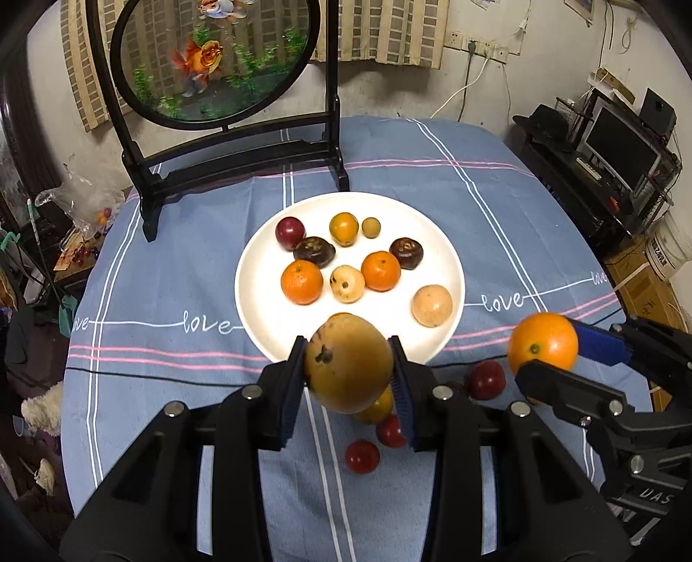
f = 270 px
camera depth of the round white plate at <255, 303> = 27.6 centimetres.
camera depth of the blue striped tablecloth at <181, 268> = 31.3 centimetres.
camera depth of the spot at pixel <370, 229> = 33.4 centimetres.
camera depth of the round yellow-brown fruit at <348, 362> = 9.4 centimetres.
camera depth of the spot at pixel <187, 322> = 26.8 centimetres.
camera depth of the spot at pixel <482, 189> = 40.4 centimetres.
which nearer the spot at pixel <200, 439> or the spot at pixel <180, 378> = The spot at pixel <200, 439>.
